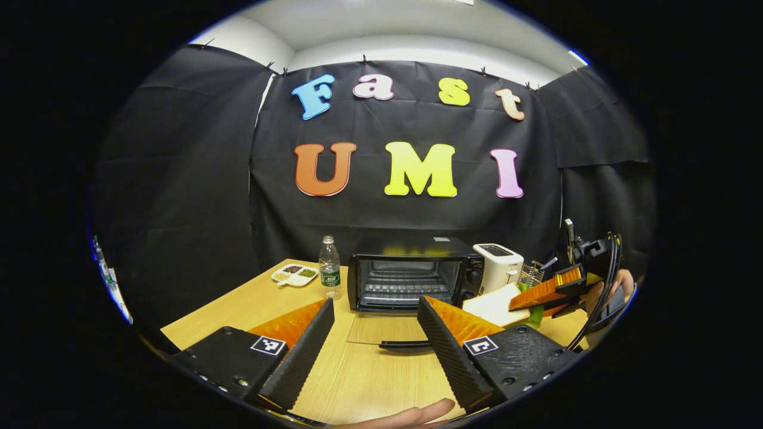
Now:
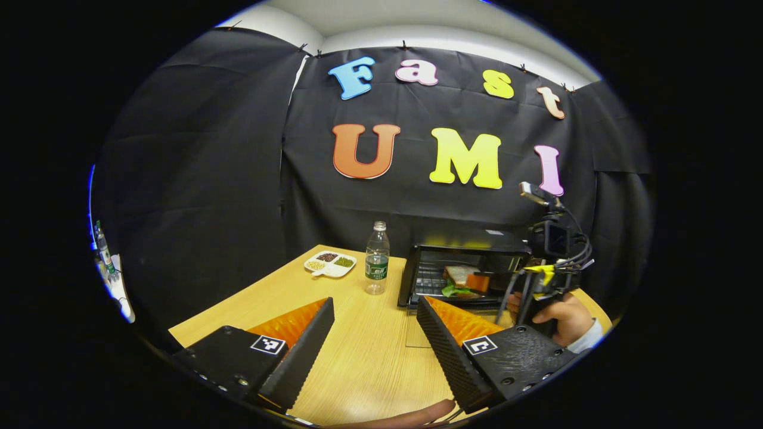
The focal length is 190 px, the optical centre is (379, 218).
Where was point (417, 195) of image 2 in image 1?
[374, 208]
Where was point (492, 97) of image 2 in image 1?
[447, 106]
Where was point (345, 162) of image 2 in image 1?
[306, 181]
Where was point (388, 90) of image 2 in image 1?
[345, 108]
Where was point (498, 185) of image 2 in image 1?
[453, 192]
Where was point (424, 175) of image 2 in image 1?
[379, 189]
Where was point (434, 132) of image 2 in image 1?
[388, 147]
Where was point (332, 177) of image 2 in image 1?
[295, 196]
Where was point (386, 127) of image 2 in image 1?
[343, 145]
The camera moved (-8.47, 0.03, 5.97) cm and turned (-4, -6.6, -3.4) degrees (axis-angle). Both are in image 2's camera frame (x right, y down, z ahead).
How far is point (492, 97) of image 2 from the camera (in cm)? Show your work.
In image 1: (447, 106)
Lens distortion: too large to triangulate
Depth ≈ 66.4 cm
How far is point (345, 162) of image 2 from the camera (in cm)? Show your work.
In image 1: (306, 181)
Lens distortion: too large to triangulate
Depth ≈ 82.0 cm
